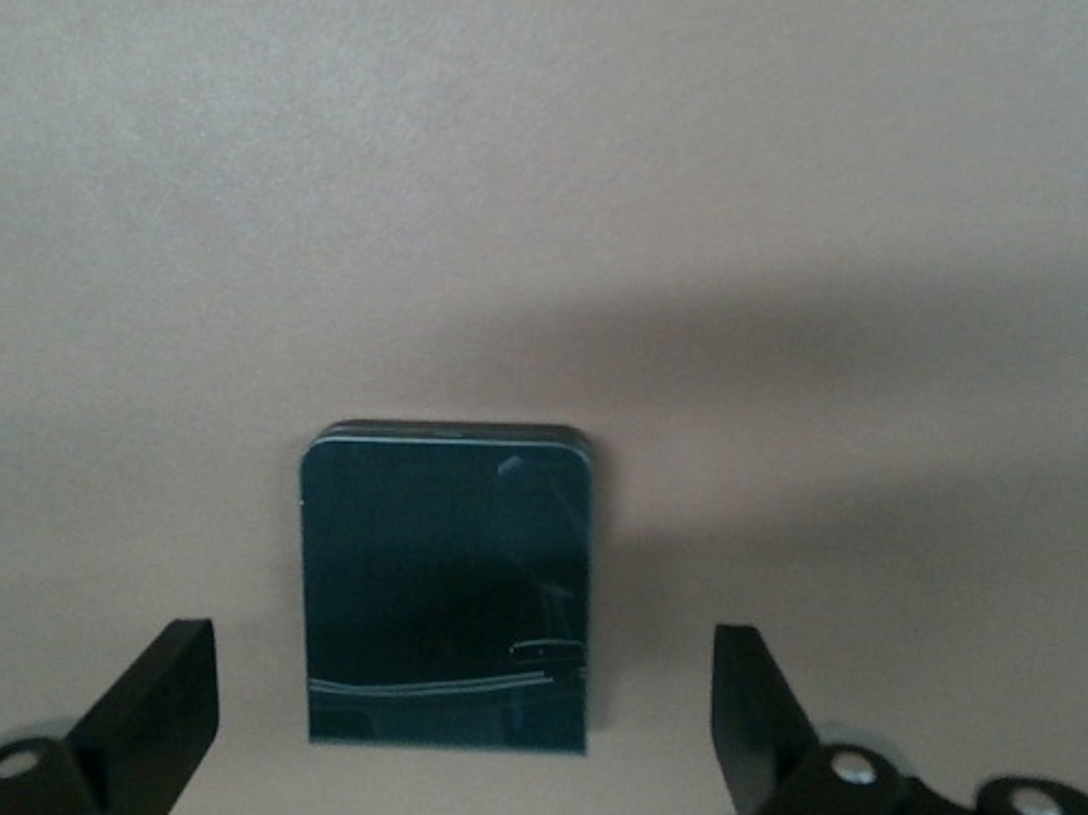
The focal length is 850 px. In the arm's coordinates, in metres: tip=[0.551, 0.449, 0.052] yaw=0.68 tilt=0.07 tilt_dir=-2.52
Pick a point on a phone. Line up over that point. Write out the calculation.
Phone: at (446, 532)
Where the gripper would land: (493, 561)
Error right in the picture ≈ -0.012 m
Error up in the picture ≈ 0.008 m
Picture right, in the arm's axes = (cos(yaw), sin(yaw)) = (cos(0.68), sin(0.68)) = (0.778, 0.629)
Picture up, in the arm's axes = (-sin(yaw), cos(yaw)) = (-0.629, 0.778)
Move = error right × picture right + error up × picture up = -0.012 × (0.778, 0.629) + 0.008 × (-0.629, 0.778) = (-0.014, -0.001) m
Goal = tip + move = (0.551, 0.449) + (-0.014, -0.001) = (0.537, 0.448) m
Length of the move = √((-0.014)² + (-0.001)²) = 0.014 m
Already lined up (within 0.02 m)? 0.014 < 0.02, so yes
